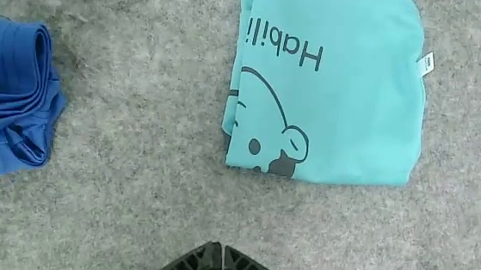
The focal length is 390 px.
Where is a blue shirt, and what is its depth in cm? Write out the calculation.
Location: (3, 88)
Opposite edges: (15, 21), (15, 171)
Size in the image = 171 − 21 = 150 px
Physical size ≈ 8.8 cm
Depth = focal length × physical size / size in the image = 390 × 8.8 / 150 = 22.9 cm
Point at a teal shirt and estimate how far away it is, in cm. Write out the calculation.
Location: (325, 88)
Opposite edges: (232, 71), (424, 90)
Size in the image = √((424 − 232)² + (90 − 71)²) = 193 px
Physical size ≈ 15.0 cm
Depth = focal length × physical size / size in the image = 390 × 15.0 / 193 = 30.3 cm
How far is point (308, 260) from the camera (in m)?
0.307
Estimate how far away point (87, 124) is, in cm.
26.8
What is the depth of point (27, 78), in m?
0.228
